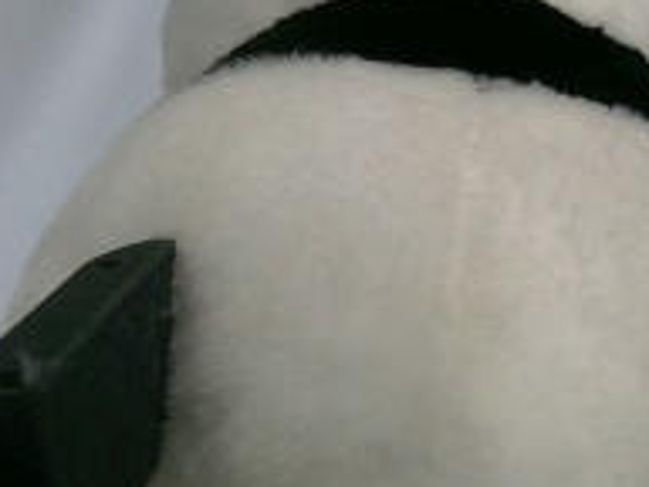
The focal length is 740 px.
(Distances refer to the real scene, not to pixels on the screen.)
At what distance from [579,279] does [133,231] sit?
0.067 metres

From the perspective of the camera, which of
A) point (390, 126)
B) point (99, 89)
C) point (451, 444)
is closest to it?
point (451, 444)

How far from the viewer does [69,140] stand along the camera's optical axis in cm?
26.3

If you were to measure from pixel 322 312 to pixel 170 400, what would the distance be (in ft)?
0.074

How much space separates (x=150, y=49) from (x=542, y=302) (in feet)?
0.750

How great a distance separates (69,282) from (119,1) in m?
0.238

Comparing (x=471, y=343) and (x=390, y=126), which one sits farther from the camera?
(x=390, y=126)

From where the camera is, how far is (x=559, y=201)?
10.2 centimetres

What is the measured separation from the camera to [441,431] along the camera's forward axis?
0.290 ft

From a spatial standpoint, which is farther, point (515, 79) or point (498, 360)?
point (515, 79)

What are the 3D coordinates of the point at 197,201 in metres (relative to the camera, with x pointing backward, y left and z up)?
(-0.113, 0.019, 0.006)

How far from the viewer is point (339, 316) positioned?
0.313ft

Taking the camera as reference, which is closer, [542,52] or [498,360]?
[498,360]

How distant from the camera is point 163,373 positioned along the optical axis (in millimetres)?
96

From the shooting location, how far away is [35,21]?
0.965 feet

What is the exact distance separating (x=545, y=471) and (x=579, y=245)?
0.031 m

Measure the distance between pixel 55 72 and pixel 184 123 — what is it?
0.174m

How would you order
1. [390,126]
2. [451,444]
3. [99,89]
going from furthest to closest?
[99,89]
[390,126]
[451,444]

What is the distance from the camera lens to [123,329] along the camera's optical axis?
0.271 ft

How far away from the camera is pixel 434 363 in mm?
91

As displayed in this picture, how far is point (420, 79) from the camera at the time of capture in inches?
4.82

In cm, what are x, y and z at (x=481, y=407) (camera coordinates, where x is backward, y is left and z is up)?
(-8.8, -1.9, -2.0)

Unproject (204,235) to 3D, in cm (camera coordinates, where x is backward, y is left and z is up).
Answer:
(-10.9, 1.7, 0.1)
